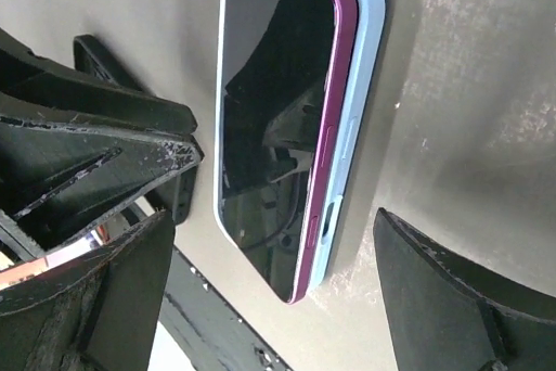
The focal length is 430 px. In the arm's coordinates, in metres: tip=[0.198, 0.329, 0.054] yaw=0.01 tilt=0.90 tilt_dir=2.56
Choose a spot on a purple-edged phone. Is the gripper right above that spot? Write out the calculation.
Purple-edged phone: pixel (288, 13)
Going straight down, the gripper lands at: (323, 196)
Offset right in the image ≈ -0.015 m
Offset up in the image ≈ 0.067 m
Image right, in the arm's axes = (cos(yaw), sin(yaw)) = (cos(0.01), sin(0.01)) = (1.000, 0.010)
Image up, in the arm's axes = (-sin(yaw), cos(yaw)) = (-0.010, 1.000)
Move = offset right · image right + offset up · image up = -0.015 · (1.000, 0.010) + 0.067 · (-0.010, 1.000) = (-0.016, 0.067) m
Goal = tip + move = (0.198, 0.329) + (-0.016, 0.067) = (0.182, 0.396) m
Distance to move = √((-0.016)² + 0.067²) = 0.069 m
Lined up (within 0.02 m)? 0.069 ≥ 0.02, so no
